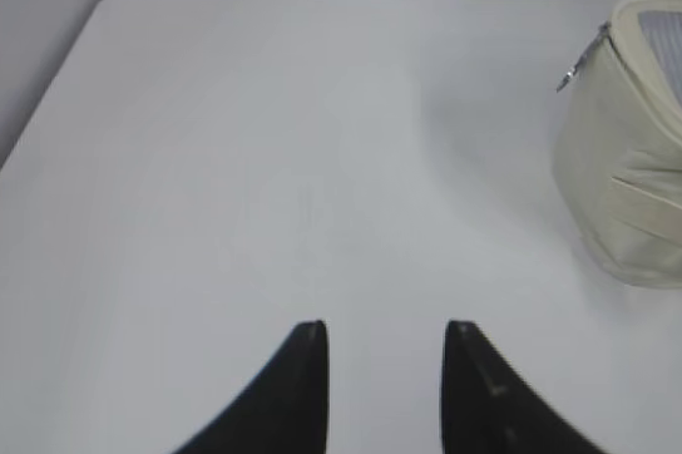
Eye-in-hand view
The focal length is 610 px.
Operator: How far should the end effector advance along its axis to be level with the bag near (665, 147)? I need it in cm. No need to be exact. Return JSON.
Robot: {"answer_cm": 24}
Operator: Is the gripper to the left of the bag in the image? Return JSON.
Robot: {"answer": true}
